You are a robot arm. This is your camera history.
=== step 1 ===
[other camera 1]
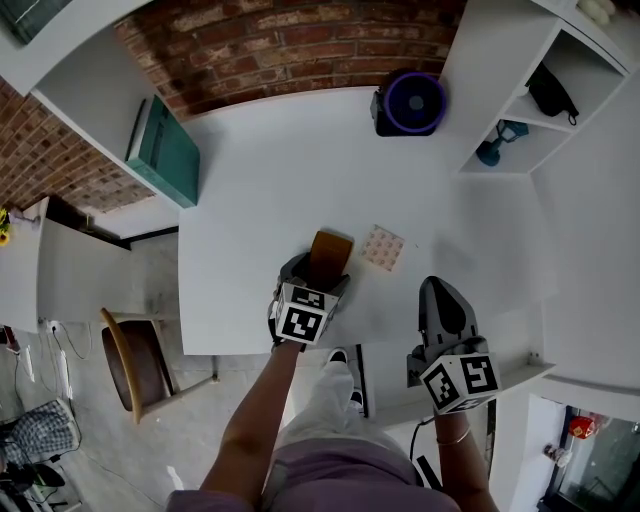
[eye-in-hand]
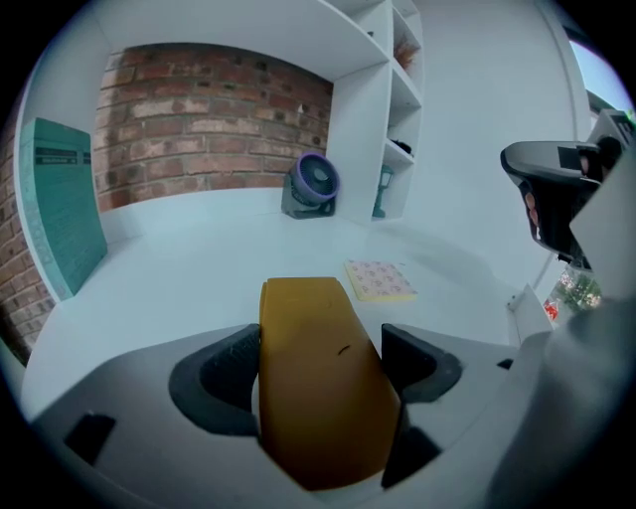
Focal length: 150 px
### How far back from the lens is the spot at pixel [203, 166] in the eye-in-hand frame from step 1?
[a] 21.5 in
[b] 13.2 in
b

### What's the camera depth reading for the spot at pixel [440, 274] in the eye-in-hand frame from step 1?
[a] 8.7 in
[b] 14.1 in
a

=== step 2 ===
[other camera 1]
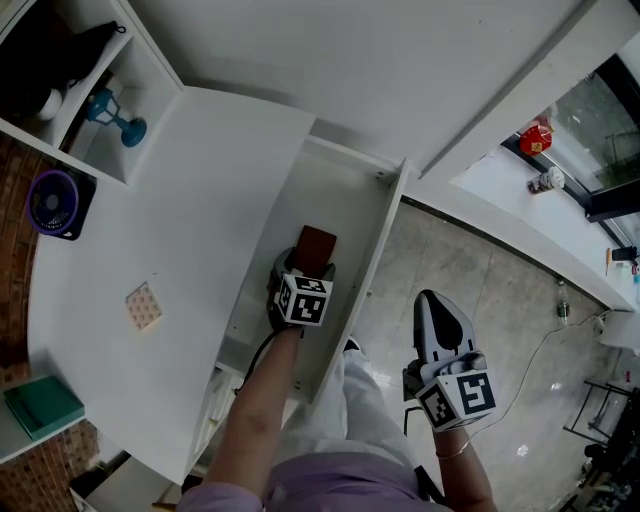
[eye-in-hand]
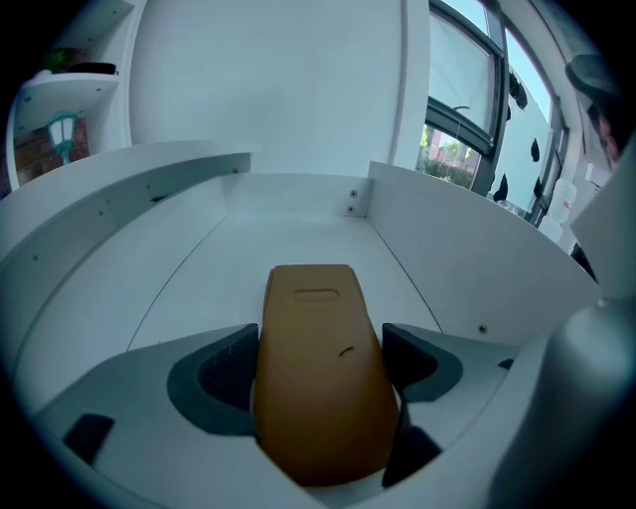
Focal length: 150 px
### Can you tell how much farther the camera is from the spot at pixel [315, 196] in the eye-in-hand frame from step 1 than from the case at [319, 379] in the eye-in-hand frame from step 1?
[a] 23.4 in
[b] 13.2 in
b

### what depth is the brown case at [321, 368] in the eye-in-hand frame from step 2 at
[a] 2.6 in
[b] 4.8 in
a

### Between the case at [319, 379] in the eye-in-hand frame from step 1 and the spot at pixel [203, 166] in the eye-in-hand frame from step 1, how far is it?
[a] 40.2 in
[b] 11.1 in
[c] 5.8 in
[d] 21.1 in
d

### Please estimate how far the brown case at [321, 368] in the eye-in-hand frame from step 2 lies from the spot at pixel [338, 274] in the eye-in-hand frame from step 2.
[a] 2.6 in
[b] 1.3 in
a

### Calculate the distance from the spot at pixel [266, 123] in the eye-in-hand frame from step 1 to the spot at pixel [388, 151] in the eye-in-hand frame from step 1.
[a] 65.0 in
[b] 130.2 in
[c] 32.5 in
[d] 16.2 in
d

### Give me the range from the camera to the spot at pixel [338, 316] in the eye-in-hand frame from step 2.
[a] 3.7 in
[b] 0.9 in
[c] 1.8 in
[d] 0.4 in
a

